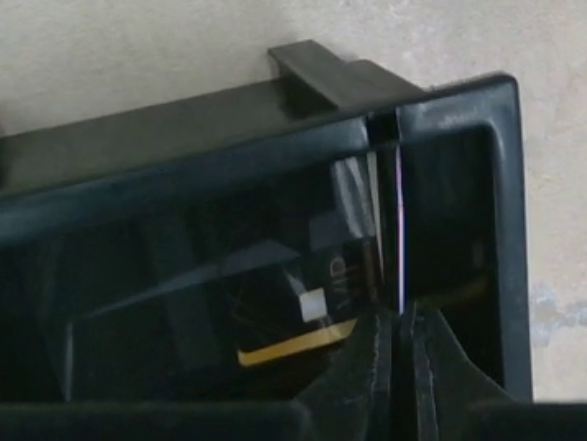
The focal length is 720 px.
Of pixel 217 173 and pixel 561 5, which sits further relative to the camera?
pixel 561 5

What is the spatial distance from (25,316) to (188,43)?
0.092 metres

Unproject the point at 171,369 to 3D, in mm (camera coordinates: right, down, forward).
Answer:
(-38, 48, 247)

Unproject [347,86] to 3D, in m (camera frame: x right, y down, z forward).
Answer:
(0.013, -0.032, 0.170)

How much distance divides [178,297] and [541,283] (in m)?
0.146

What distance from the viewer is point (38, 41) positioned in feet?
0.662

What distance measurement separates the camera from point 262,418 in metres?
0.036

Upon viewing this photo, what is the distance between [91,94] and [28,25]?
2.4 cm

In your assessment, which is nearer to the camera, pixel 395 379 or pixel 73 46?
pixel 395 379

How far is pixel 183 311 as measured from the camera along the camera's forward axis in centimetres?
24.0

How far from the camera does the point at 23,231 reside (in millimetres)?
136

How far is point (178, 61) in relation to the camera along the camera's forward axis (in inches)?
8.39

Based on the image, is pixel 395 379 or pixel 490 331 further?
pixel 490 331

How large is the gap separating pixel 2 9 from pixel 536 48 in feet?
0.555

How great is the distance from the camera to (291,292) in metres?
0.247

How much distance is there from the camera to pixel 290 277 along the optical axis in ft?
0.802

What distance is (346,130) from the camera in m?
0.146

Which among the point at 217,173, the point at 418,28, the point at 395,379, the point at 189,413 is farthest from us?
the point at 418,28

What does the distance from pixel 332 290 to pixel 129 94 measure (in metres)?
0.094

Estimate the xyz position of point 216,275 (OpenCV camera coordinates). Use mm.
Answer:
(-24, 17, 238)

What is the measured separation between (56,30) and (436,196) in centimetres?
11.2

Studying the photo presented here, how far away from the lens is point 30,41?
201mm

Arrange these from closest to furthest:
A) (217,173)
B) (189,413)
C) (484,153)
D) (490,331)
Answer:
(189,413) < (217,173) < (484,153) < (490,331)
